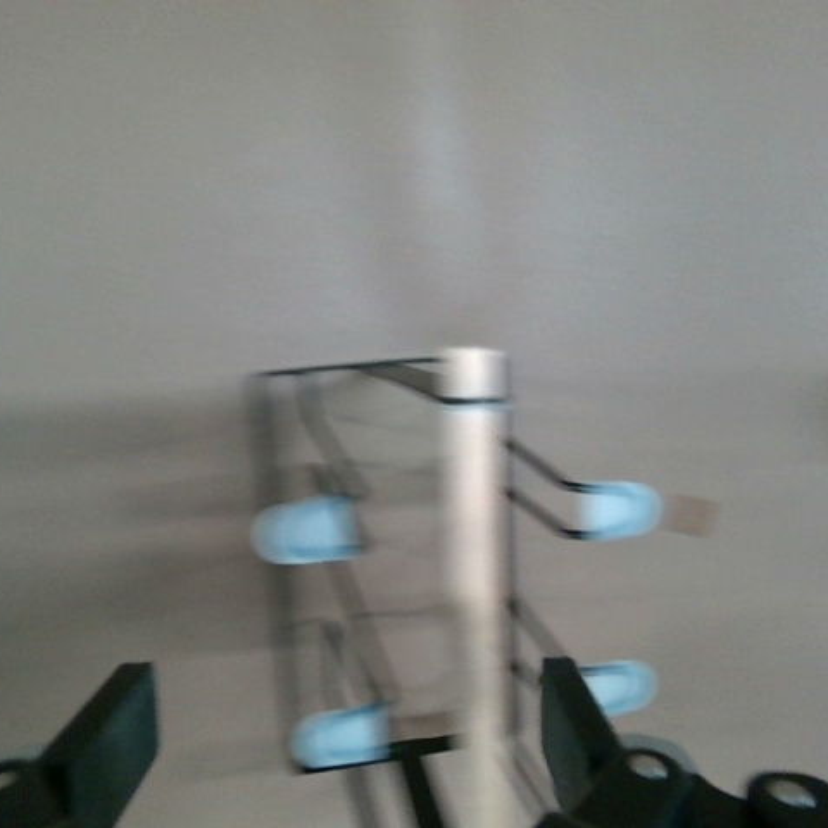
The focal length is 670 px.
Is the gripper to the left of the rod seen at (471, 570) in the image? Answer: Yes
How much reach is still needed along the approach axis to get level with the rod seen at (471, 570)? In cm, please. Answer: 6.2 centimeters
